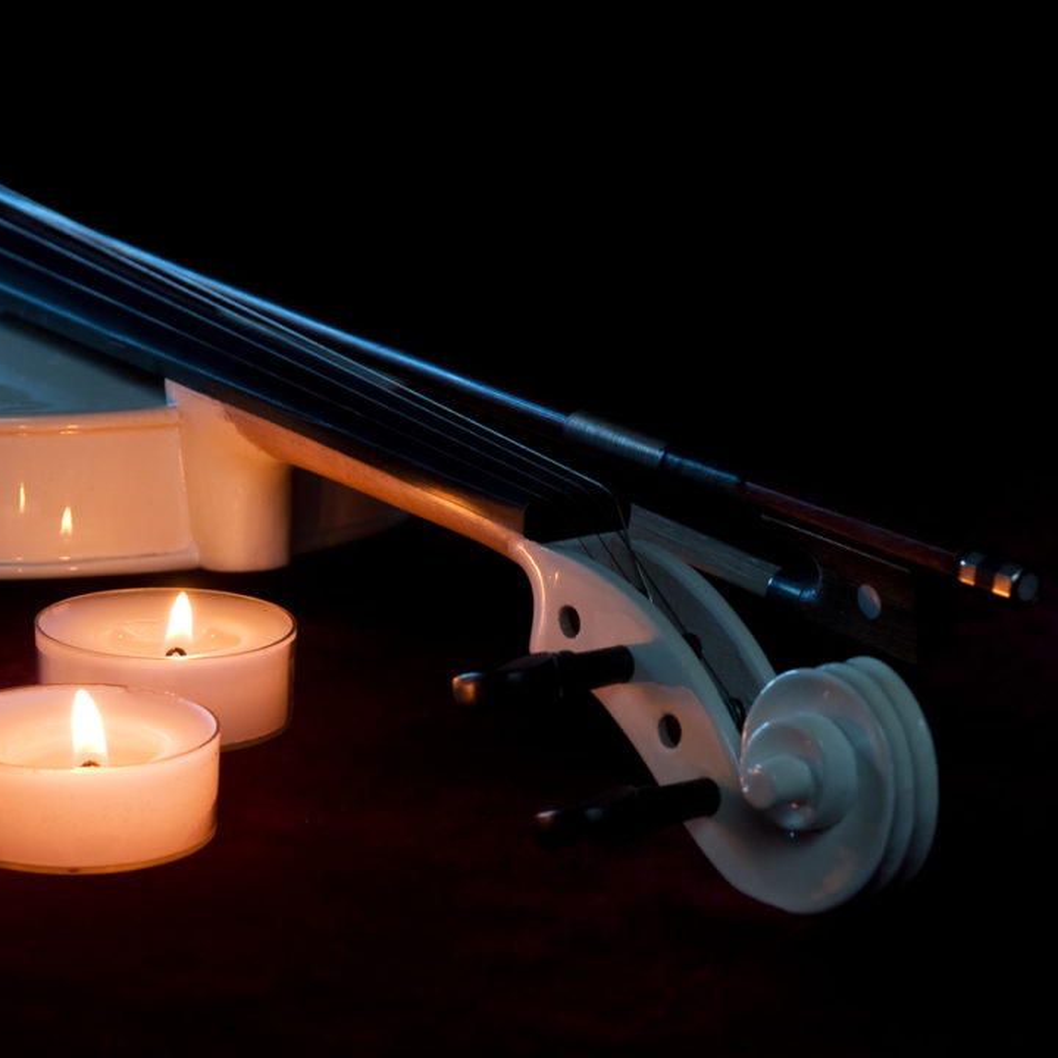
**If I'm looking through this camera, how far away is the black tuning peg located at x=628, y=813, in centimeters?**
approximately 35.7 centimeters

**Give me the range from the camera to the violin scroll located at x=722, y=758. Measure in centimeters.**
approximately 37.2 centimeters

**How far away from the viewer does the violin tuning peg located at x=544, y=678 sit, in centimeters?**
approximately 36.7 centimeters

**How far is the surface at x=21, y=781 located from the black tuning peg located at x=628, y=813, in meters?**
approximately 0.084 meters

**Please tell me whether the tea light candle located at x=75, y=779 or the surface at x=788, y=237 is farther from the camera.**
the surface at x=788, y=237

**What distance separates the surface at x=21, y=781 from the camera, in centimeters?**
approximately 38.0 centimeters

